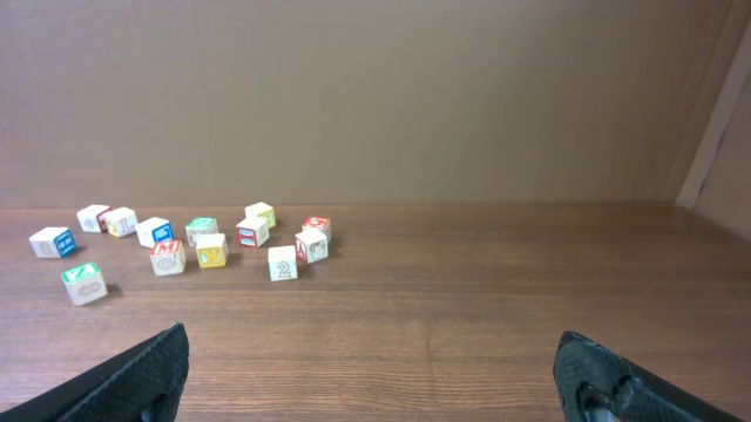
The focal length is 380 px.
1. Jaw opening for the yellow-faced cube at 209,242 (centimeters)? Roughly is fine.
It measures about 4 cm.
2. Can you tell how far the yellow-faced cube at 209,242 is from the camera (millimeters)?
Close to 462 mm.
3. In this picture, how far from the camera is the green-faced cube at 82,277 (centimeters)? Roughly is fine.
That's 39 cm.
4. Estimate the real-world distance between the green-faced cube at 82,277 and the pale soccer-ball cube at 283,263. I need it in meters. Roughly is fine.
Looks like 0.21 m.
